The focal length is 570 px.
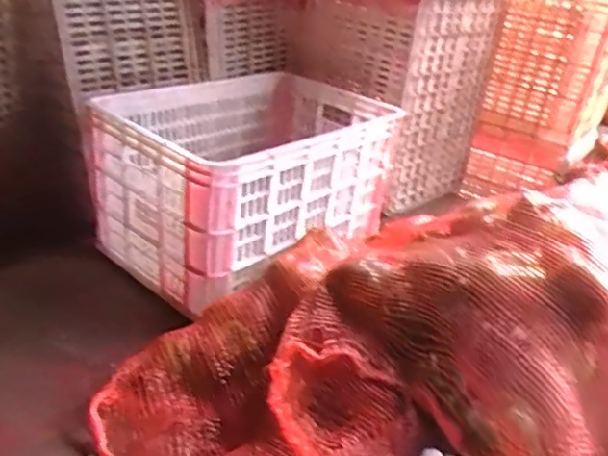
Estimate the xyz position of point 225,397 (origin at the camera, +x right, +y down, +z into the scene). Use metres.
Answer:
(-0.106, 0.230, 0.773)

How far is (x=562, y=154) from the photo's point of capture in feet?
4.612

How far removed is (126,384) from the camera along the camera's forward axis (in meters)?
0.776

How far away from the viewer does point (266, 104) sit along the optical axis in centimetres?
124.6

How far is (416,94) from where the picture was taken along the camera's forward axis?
121.5 cm

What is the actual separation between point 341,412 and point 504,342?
0.680 feet

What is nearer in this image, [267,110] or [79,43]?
[79,43]

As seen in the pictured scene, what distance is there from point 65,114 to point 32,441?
0.567 meters

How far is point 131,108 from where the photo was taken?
41.04 inches

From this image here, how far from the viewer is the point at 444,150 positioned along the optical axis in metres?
1.373

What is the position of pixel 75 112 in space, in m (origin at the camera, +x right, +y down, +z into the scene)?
(-0.411, -0.208, 1.024)

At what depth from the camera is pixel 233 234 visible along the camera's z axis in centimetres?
86.8

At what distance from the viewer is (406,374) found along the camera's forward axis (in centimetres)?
69.4

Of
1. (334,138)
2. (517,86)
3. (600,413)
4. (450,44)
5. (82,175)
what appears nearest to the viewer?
(600,413)

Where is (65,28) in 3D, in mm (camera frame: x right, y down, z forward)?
(-437, -367, 1046)

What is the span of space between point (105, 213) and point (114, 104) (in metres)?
0.198

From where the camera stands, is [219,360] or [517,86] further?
[517,86]

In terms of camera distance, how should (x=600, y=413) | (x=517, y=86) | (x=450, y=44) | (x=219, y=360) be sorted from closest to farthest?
(x=600, y=413) → (x=219, y=360) → (x=450, y=44) → (x=517, y=86)

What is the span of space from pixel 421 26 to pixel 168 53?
0.494m

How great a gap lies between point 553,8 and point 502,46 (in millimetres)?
139

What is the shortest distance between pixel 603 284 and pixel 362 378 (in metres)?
0.300

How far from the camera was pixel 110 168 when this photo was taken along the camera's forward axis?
0.968 m

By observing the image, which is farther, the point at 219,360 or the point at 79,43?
the point at 79,43
